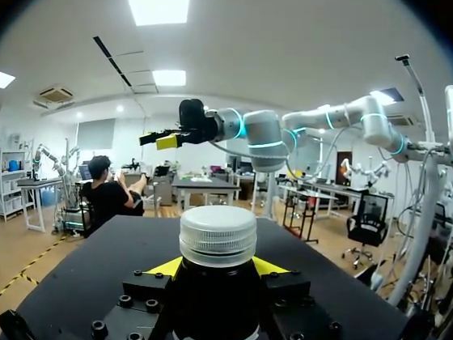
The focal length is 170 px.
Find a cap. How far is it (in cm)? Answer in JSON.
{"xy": [218, 233], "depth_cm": 8.0}
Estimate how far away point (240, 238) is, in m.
0.082
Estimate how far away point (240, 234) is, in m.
0.082
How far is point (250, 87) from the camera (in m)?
2.593
